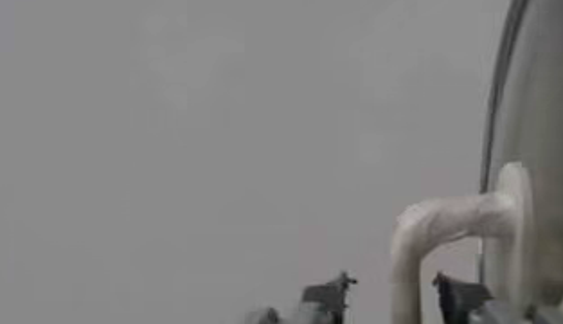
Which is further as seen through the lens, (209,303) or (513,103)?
(209,303)

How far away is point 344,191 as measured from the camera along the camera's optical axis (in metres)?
0.54

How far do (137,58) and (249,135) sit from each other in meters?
0.12

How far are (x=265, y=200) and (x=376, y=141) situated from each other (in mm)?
115

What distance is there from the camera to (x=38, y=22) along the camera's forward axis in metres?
0.56

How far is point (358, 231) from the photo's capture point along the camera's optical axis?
0.54m

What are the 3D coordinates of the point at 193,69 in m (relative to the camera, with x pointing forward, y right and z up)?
(0.553, -0.078, 0.084)

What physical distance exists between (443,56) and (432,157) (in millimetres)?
94

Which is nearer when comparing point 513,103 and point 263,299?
point 513,103

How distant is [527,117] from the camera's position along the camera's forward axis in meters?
0.27

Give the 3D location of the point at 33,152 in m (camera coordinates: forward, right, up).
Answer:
(0.559, -0.218, 0.009)

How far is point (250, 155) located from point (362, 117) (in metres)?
0.11

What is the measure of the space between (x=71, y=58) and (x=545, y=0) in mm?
445

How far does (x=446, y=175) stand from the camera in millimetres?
533

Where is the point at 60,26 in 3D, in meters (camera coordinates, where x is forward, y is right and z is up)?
(0.561, -0.196, 0.122)

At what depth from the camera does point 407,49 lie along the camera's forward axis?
537 mm

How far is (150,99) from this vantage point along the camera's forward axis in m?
0.56

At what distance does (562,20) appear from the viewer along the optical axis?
0.758 feet

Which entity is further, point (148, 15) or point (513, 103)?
point (148, 15)

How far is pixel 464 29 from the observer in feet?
1.74

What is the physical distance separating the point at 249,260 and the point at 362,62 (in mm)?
208
